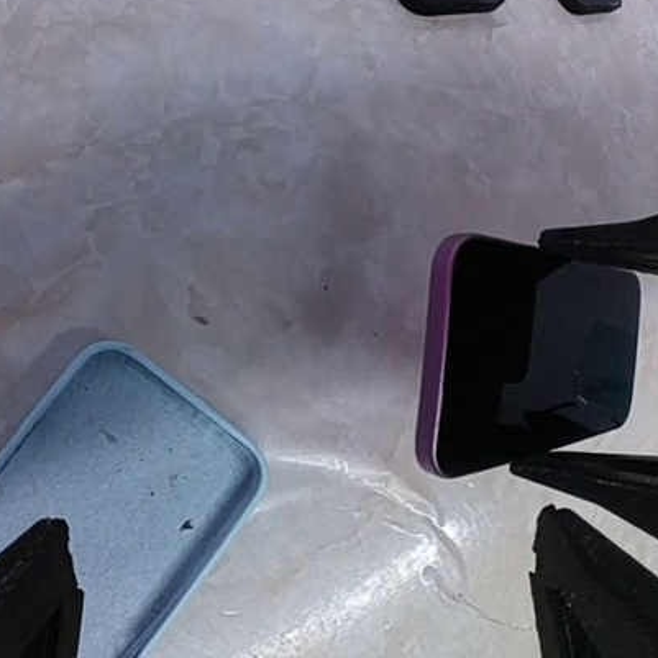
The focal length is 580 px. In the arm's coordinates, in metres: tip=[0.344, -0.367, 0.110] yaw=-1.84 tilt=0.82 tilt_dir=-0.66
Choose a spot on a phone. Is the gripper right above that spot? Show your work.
Phone: at (530, 350)
Spot straight below the gripper: (190, 495)
Gap right in the image ~ 0.094 m
Gap up in the image ~ 0.044 m
Image right, in the arm's axes = (cos(yaw), sin(yaw)) = (cos(-1.84), sin(-1.84)) = (-0.266, -0.964)
Image up, in the arm's axes = (-sin(yaw), cos(yaw)) = (0.964, -0.266)
Move = gap right * image right + gap up * image up = 0.094 * (-0.266, -0.964) + 0.044 * (0.964, -0.266) = (0.017, -0.102) m
Goal = tip + move = (0.344, -0.367) + (0.017, -0.102) = (0.361, -0.469) m
Distance to move = sqrt(0.017**2 + (-0.102)**2) = 0.103 m
Lined up (within 0.02 m)? 0.103 >= 0.02, so no
